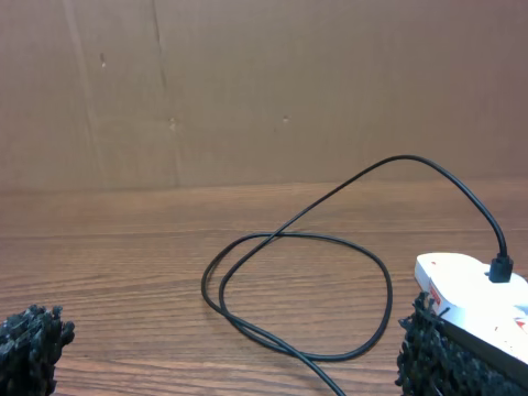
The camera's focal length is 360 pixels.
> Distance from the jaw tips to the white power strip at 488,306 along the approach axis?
13.9 centimeters in the pointing direction.
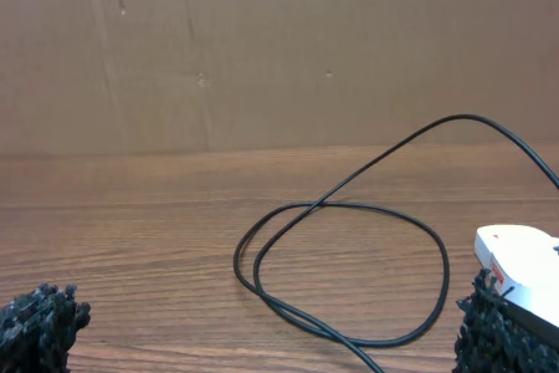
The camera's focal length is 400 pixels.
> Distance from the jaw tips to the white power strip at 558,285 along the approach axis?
13.9 centimeters in the pointing direction.
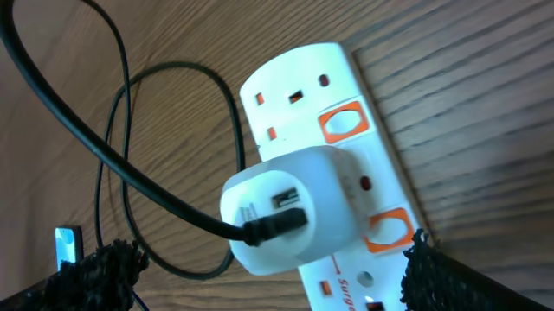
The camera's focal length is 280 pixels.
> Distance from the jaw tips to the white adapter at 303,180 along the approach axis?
2.5 centimeters in the pointing direction.
